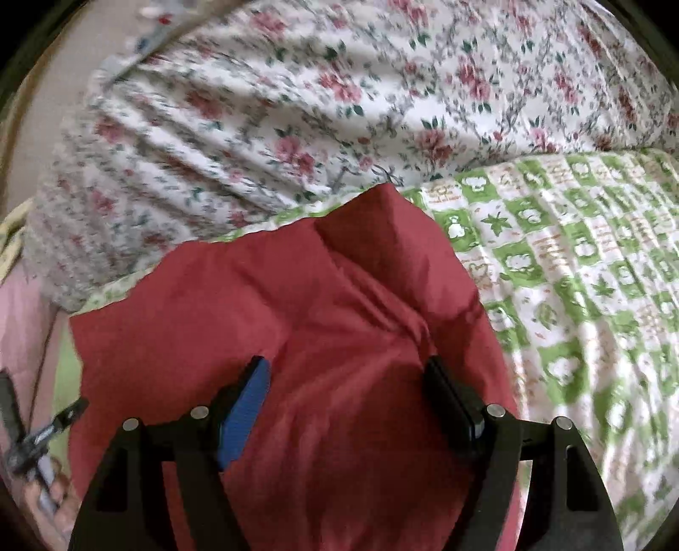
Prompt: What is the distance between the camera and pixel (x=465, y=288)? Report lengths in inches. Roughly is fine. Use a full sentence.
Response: Measured from the camera, pixel (x=465, y=288) is 5 inches away.

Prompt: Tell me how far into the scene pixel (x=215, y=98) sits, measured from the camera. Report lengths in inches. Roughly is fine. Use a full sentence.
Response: The estimated depth of pixel (x=215, y=98) from the camera is 7 inches.

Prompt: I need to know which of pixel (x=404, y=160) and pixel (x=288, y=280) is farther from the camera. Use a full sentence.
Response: Of pixel (x=404, y=160) and pixel (x=288, y=280), the camera is farther from pixel (x=404, y=160).

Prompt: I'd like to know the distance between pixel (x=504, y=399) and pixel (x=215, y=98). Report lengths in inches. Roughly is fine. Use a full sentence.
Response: The distance from pixel (x=504, y=399) to pixel (x=215, y=98) is 13 inches.

